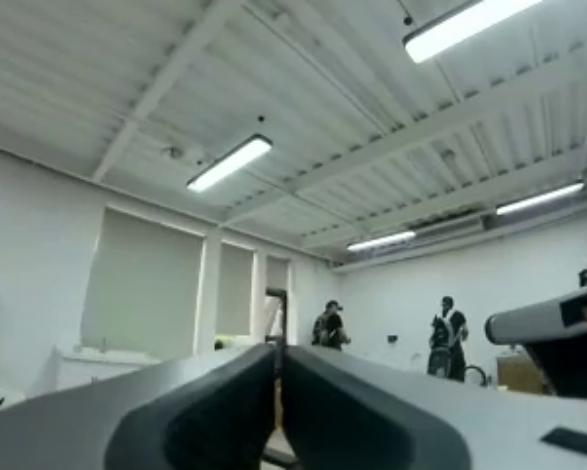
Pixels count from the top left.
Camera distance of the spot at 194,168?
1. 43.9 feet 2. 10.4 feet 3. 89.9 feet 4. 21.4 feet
2.
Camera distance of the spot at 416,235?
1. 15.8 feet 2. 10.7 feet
1.
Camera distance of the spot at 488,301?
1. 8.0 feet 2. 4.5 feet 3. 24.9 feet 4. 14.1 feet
4.
